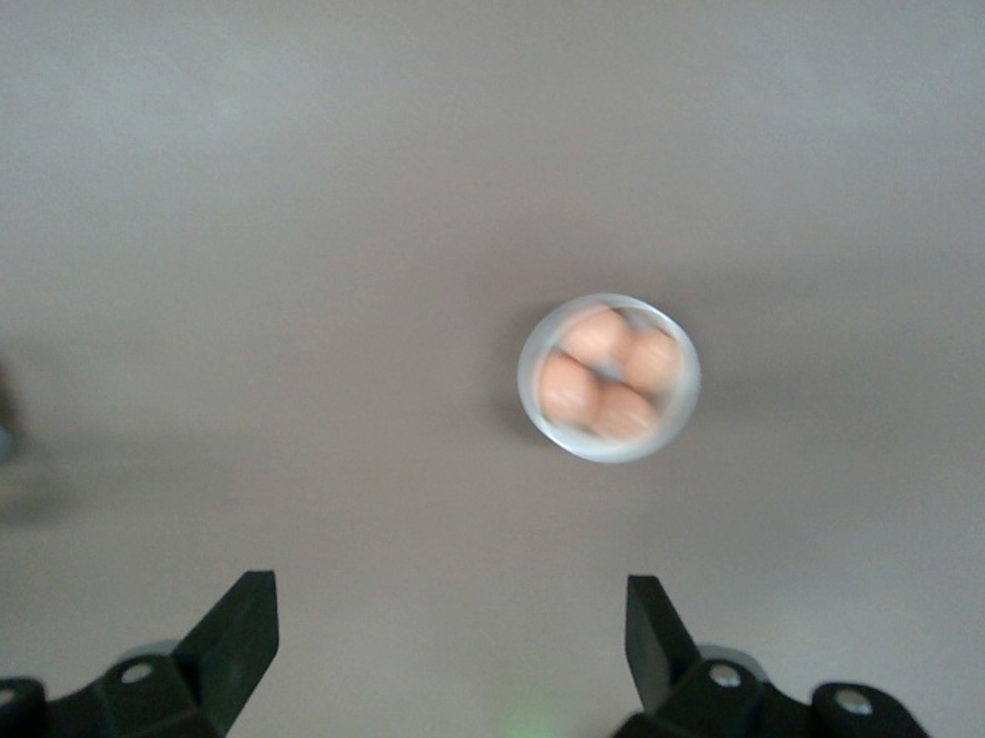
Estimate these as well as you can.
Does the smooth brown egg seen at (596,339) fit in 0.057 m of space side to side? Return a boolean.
True

